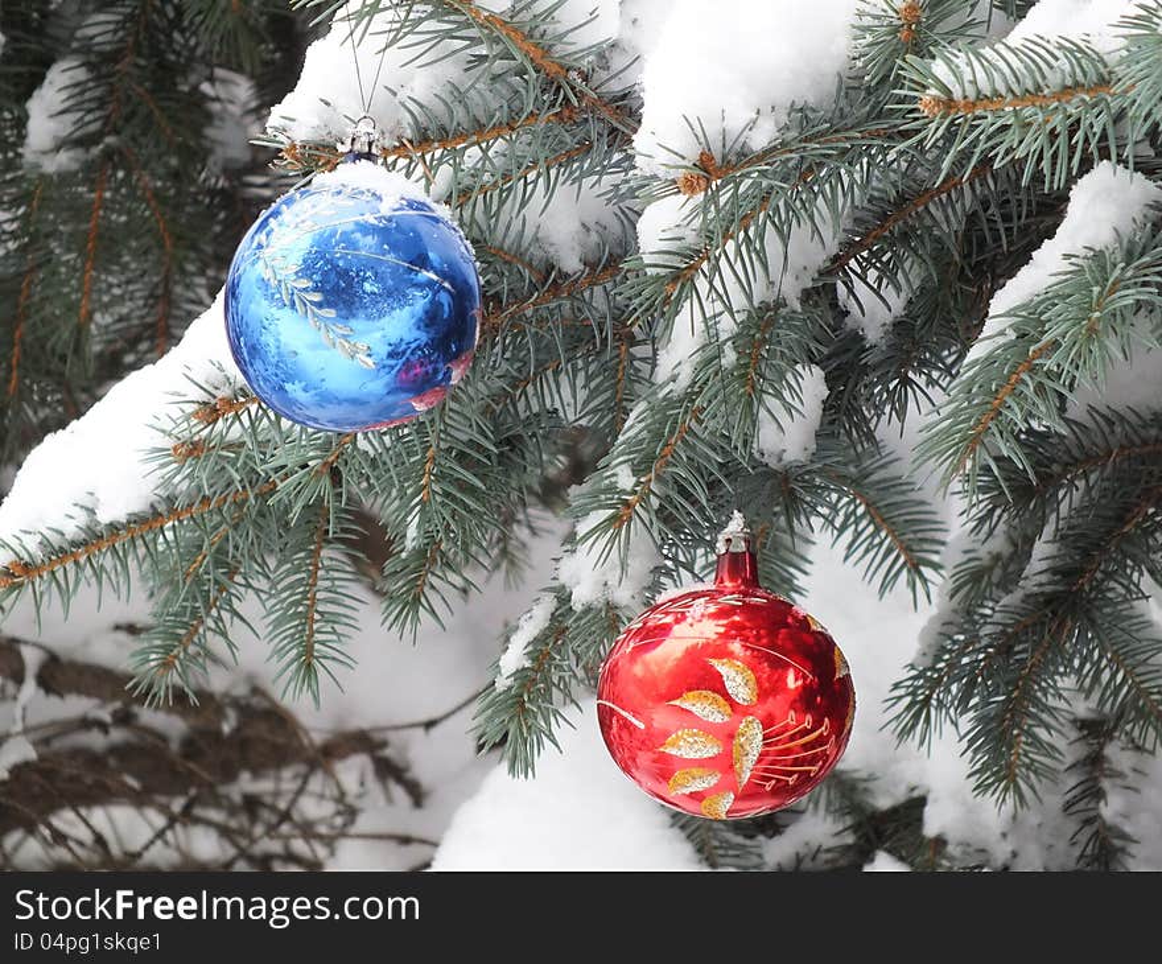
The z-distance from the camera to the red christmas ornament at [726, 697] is 20.4 inches.
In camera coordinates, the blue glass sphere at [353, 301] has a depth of 19.0 inches.
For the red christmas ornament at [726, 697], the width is 2.8 inches.
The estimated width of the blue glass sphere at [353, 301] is 2.7 inches.
